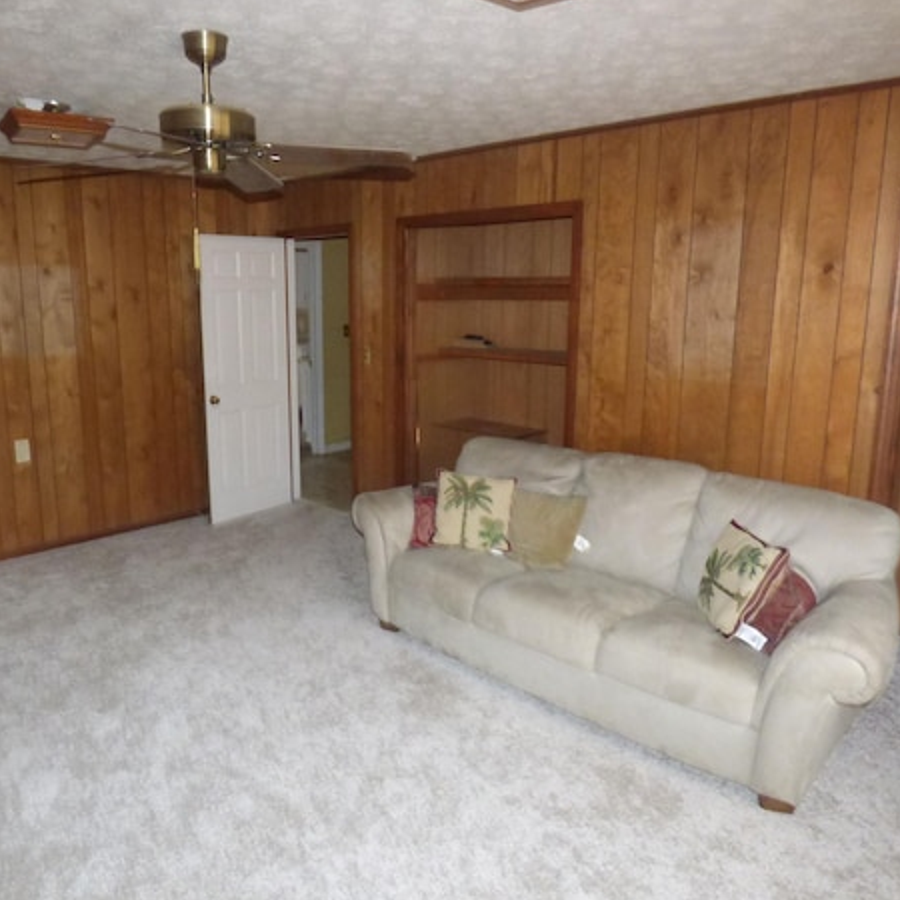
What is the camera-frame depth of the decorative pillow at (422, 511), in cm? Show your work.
Opposite edges: (425, 483), (422, 547)
Real span parallel to the image plane: about 30.0 cm
Span in pixels = sqrt((425 - 422)^2 + (547 - 483)^2) = 64 px
Focal length: about 750 px
Depth = focal length * real span / span in pixels = 750 * 30.0 / 64 = 351.6 cm
